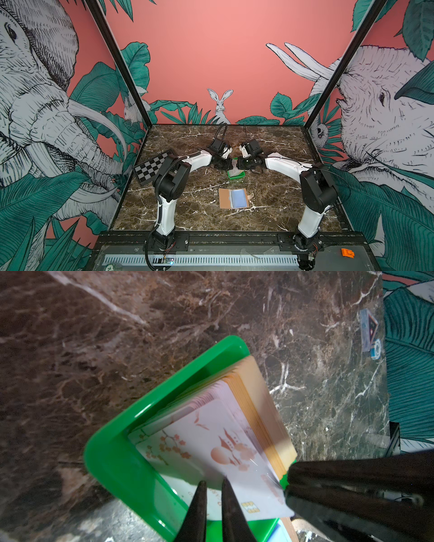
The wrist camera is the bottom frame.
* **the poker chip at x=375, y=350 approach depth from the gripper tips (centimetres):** 26.0
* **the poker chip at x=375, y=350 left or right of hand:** right
